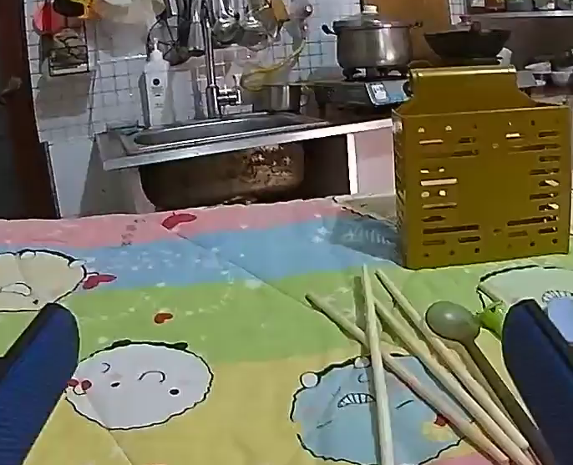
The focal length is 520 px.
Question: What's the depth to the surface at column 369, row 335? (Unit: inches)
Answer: 12.4 inches

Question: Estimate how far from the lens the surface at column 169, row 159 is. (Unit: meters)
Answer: 1.127 meters

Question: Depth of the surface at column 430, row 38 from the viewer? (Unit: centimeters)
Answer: 167.4 centimeters

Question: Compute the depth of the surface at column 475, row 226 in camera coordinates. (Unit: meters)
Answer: 0.415 meters

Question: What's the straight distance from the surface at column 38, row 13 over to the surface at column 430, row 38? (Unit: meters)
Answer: 1.336 meters

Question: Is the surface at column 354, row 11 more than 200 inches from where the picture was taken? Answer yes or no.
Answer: No

